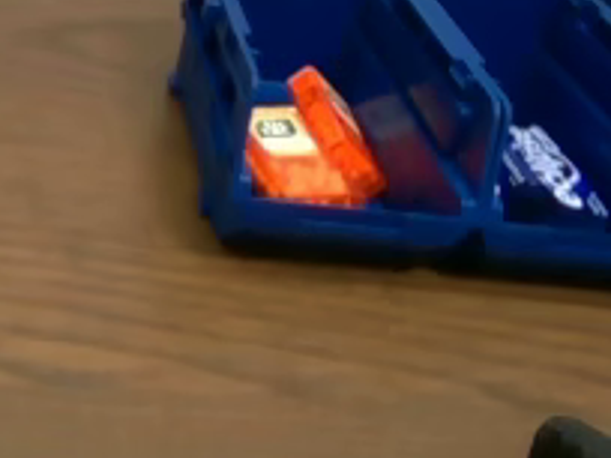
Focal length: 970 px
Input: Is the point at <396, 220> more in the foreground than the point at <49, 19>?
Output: yes
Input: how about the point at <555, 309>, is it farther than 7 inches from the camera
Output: yes
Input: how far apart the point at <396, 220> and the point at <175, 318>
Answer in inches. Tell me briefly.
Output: Looks like 3.7 inches.
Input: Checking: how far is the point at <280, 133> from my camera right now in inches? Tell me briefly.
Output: Close to 16.8 inches.
